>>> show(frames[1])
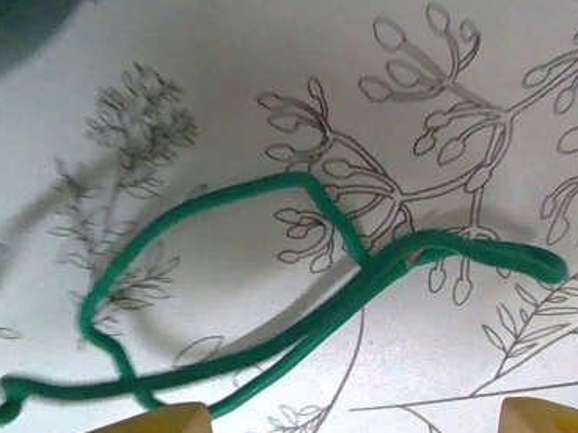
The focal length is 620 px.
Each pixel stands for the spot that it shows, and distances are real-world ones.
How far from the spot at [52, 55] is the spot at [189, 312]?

My estimate is 5.2 cm.

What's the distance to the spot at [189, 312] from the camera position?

Its depth is about 12.0 cm.

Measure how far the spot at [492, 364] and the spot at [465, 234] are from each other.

I'd say 2.7 cm.

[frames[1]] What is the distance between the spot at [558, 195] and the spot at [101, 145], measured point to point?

approx 8.2 cm

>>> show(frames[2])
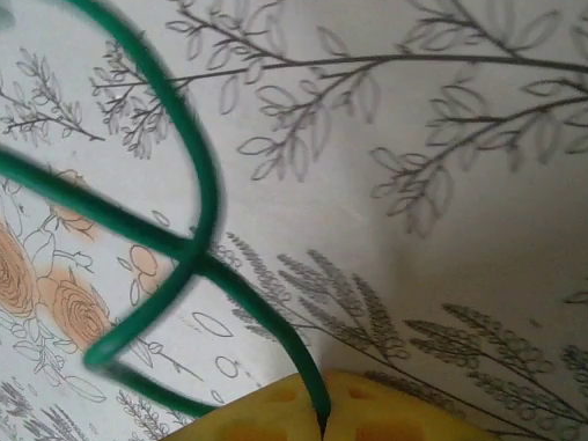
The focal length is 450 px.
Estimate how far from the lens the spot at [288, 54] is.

It's roughly 7.2 cm from the lens.

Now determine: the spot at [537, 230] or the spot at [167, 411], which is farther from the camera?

The spot at [167, 411] is further away.

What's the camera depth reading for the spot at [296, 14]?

That's 6.9 cm.

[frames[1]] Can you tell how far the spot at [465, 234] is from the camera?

11.0 cm, roughly.

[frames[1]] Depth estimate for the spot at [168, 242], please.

Roughly 11.6 cm from the viewpoint.

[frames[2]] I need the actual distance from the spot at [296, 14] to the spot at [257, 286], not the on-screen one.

Approximately 5.2 cm.

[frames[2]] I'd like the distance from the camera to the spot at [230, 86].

Looks like 8.0 cm.

